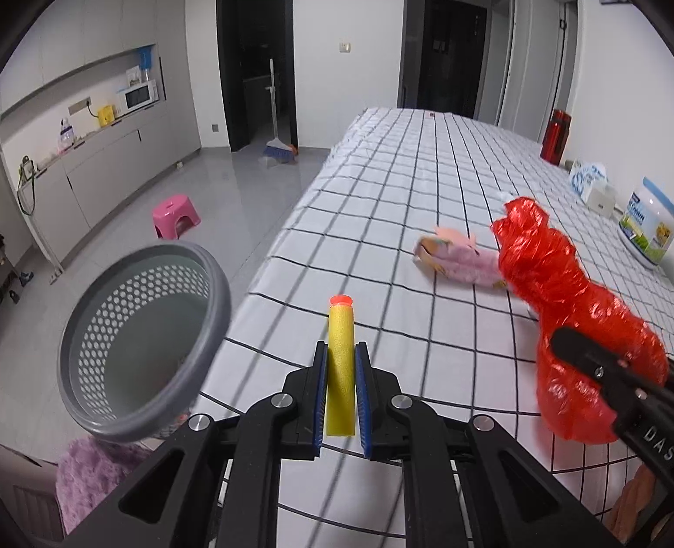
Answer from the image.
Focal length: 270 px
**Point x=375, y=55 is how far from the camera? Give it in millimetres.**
1581

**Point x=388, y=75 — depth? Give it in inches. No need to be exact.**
66

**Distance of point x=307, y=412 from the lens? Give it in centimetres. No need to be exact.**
7

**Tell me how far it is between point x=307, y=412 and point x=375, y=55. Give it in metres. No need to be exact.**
2.35

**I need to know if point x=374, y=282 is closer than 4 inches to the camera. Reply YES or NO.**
NO

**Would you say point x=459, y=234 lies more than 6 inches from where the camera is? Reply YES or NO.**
YES

